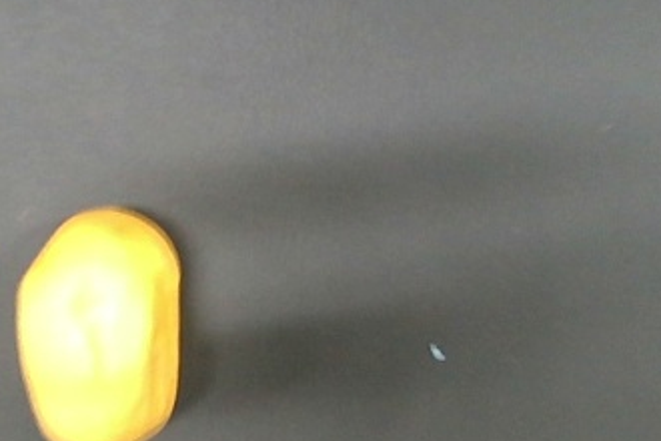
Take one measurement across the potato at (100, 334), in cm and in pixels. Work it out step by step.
Real size ~ 5.9 cm
Edges: (17, 334), (181, 334)
Size in the image = 181 - 17 = 164 px
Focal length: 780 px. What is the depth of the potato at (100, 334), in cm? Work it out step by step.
Distance from the camera = focal length * real size / size in the image = 780 * 5.9 / 164 = 28.1 cm
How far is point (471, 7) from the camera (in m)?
0.297
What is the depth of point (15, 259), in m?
0.309
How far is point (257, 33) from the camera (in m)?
0.296
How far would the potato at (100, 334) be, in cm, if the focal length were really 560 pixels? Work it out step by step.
Distance from the camera = focal length * real size / size in the image = 560 * 5.9 / 164 = 20.1 cm
